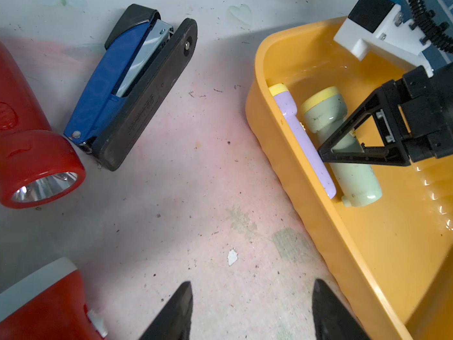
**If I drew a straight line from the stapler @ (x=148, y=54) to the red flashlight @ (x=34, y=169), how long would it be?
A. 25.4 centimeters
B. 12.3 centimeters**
B. 12.3 centimeters

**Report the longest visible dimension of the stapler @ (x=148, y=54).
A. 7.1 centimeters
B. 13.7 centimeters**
B. 13.7 centimeters

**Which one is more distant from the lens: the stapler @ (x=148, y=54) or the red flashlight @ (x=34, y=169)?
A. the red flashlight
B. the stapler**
B. the stapler

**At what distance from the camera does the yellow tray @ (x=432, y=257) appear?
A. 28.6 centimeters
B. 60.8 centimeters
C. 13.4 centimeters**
A. 28.6 centimeters

